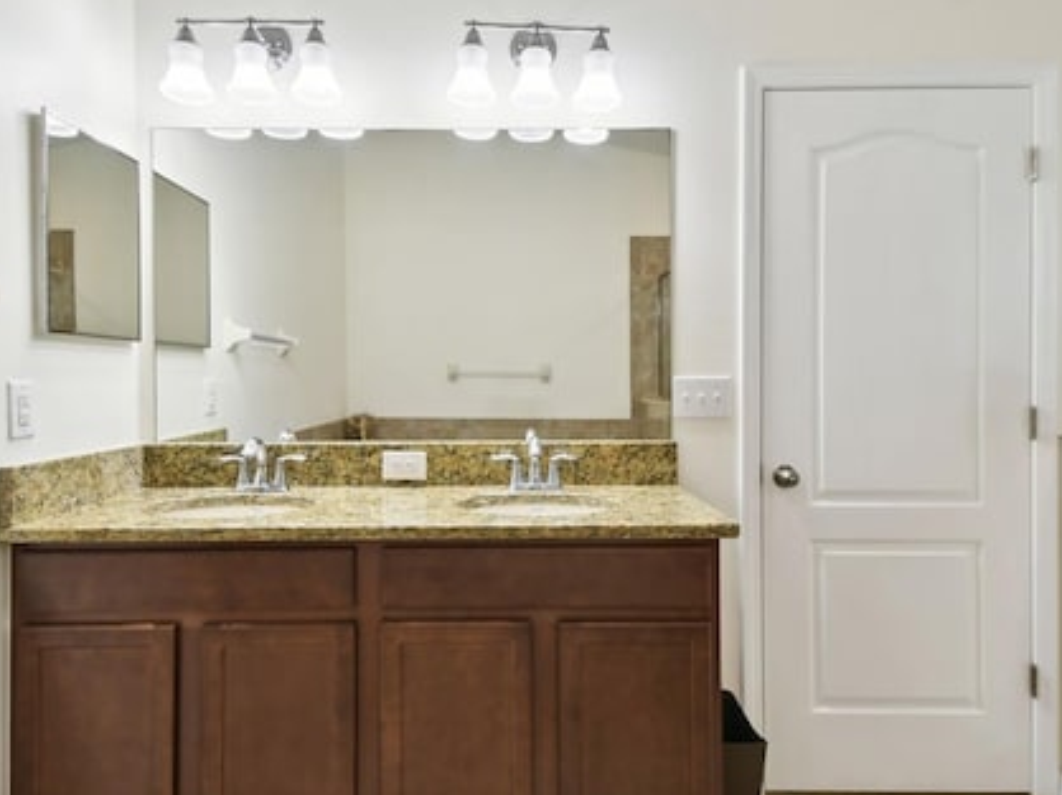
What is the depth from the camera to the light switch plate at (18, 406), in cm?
165.6
